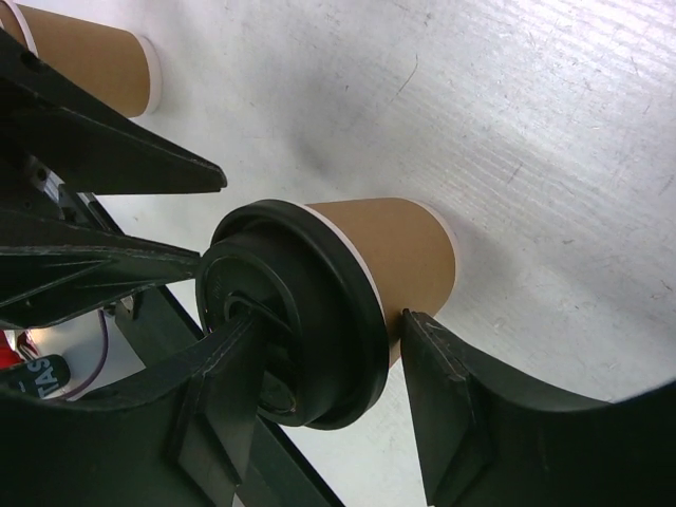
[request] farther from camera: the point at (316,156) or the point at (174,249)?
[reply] point at (316,156)
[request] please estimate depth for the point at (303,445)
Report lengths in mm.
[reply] 332
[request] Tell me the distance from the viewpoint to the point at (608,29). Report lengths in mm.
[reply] 147
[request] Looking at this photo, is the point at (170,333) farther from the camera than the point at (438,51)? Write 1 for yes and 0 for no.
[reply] 1
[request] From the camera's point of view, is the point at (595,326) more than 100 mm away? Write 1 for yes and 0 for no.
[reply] 1
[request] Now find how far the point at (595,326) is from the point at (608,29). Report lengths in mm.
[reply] 115
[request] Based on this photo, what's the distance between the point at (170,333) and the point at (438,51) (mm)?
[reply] 372
